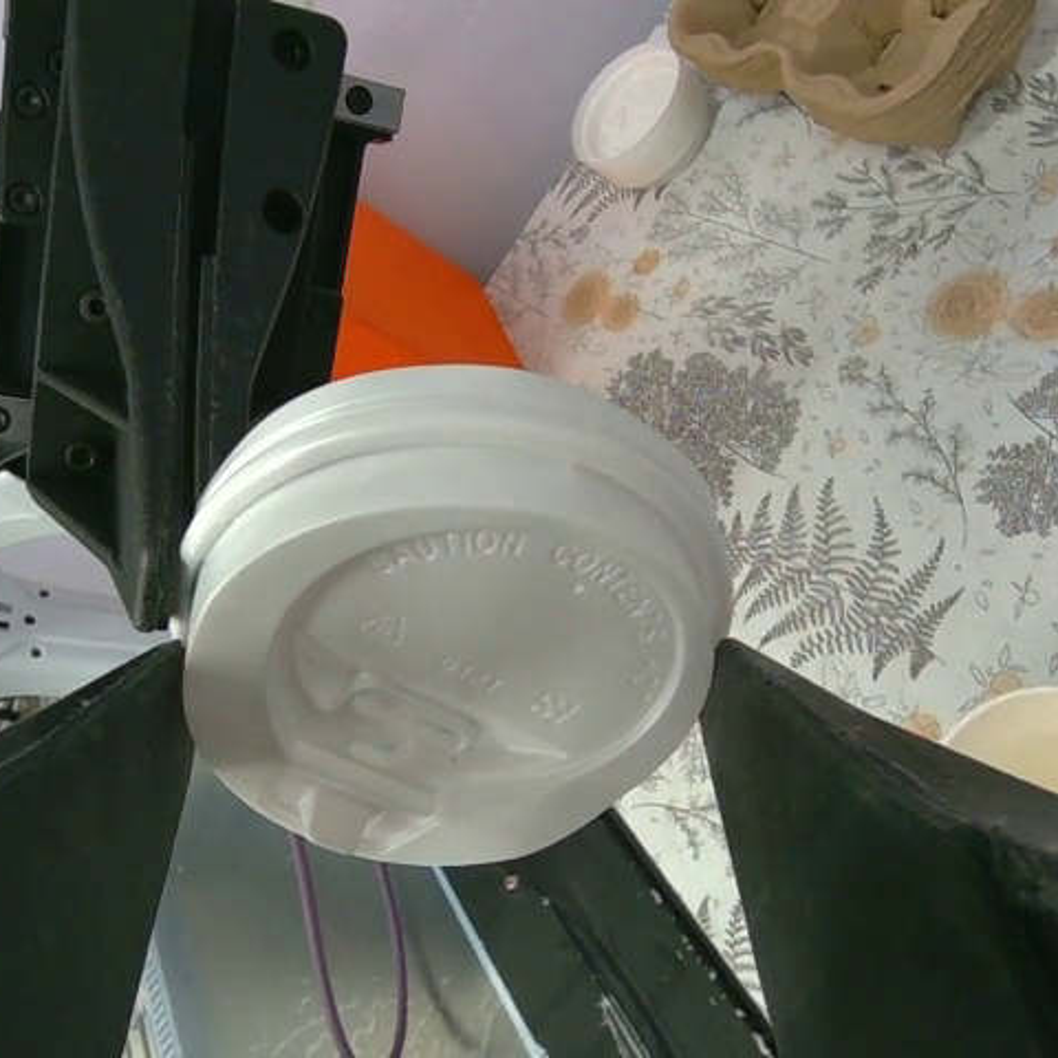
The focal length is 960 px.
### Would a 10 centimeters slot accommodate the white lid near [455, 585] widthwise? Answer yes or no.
yes

